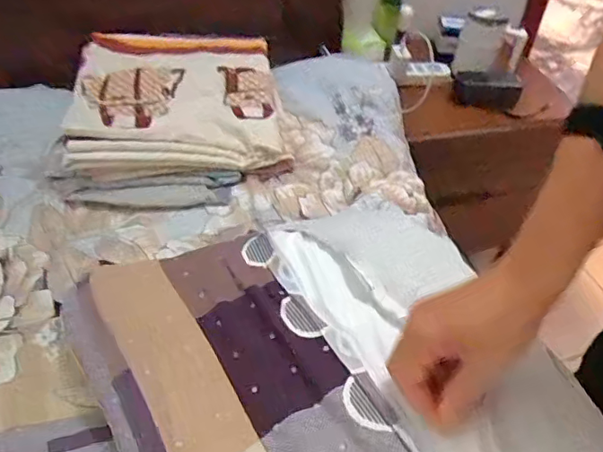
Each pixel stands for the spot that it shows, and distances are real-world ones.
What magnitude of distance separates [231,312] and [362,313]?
117 mm

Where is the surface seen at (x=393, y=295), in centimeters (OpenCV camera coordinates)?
(8.4, 6.4, 48.2)

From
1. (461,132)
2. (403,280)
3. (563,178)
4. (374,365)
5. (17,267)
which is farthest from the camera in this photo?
(461,132)

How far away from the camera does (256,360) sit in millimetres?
448

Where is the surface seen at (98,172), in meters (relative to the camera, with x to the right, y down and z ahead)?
(-0.275, -0.072, 0.715)

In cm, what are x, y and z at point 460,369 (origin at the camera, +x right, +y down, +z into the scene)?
(11.0, 9.9, 36.4)

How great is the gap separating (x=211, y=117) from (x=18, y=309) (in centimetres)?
36.9

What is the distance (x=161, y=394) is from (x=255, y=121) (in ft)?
1.490

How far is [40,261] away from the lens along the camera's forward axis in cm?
66.0

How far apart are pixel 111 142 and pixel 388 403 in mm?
510

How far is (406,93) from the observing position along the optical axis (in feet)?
3.504

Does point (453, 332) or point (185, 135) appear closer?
point (453, 332)

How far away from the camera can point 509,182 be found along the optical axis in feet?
3.845

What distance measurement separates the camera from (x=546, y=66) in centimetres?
257.7

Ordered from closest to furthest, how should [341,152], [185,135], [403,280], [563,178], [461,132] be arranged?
[563,178] < [403,280] < [185,135] < [341,152] < [461,132]

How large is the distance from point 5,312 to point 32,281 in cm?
4.7

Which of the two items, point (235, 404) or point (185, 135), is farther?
point (185, 135)

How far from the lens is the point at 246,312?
0.474 metres

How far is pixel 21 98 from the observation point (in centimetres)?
85.0

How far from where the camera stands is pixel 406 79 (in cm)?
110.0

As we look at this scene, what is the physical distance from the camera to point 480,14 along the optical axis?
1111 mm

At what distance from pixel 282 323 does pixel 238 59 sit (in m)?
0.574

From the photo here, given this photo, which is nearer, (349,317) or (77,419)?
(349,317)
